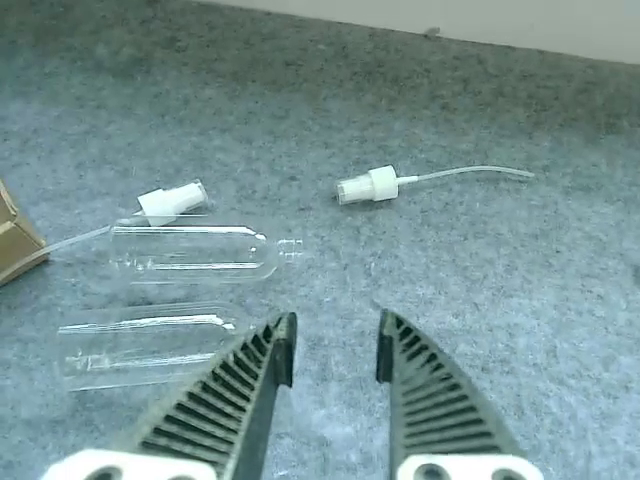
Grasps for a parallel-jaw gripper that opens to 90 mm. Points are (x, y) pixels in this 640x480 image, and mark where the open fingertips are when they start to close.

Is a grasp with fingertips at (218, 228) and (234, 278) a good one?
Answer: No

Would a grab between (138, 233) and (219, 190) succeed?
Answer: Yes

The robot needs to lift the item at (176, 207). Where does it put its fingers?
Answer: [[170, 186], [187, 231]]

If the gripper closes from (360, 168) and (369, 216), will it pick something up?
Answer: Yes

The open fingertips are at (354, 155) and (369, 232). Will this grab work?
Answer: Yes

